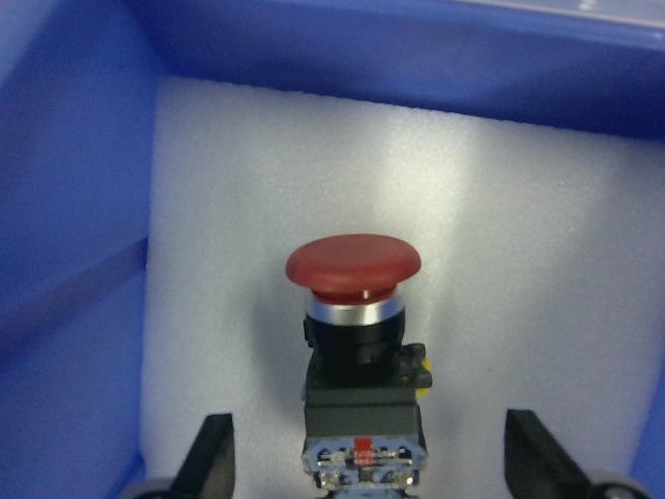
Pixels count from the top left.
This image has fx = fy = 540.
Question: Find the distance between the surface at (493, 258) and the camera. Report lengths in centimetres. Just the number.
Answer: 18

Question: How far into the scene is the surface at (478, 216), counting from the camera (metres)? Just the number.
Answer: 0.17

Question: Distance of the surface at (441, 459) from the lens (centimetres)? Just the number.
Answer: 19

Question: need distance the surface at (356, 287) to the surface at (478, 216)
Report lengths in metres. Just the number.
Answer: 0.05

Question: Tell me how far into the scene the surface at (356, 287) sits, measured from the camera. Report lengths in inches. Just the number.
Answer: 6

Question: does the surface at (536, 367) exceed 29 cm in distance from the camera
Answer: nope

